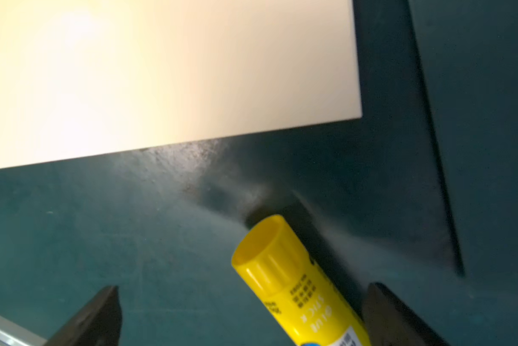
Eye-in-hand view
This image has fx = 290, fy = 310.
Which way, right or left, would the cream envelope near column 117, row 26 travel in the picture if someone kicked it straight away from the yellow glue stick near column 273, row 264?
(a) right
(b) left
(b)
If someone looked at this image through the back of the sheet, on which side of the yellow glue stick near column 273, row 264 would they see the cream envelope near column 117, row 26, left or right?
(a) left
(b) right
(b)
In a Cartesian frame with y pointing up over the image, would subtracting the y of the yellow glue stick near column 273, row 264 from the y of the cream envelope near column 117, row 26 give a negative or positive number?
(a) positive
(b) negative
(a)
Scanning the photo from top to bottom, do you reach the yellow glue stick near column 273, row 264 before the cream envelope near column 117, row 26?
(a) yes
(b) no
(b)
